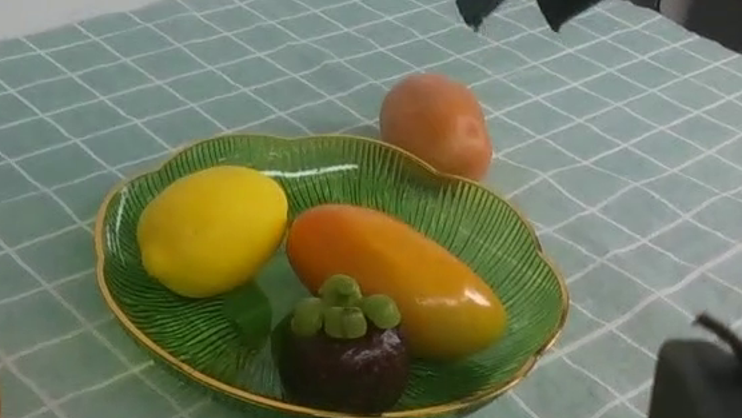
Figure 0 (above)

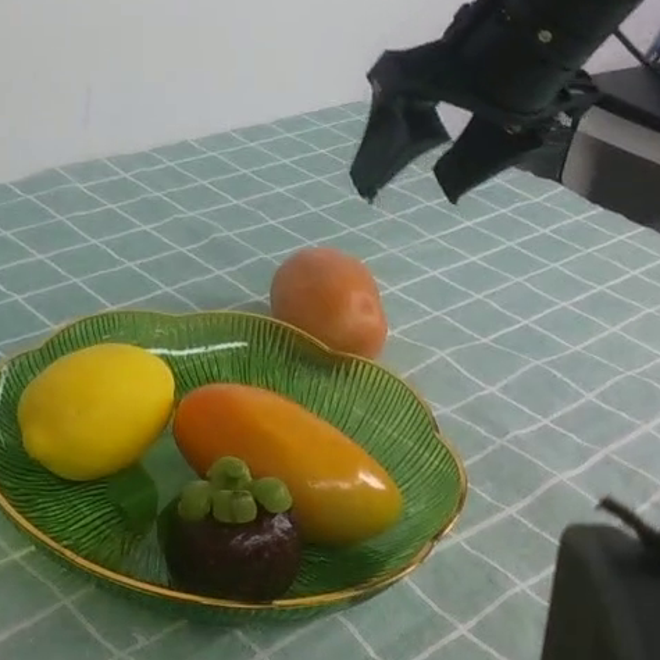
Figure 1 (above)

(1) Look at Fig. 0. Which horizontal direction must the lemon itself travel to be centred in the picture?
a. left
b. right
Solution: b
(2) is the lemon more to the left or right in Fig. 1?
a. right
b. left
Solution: b
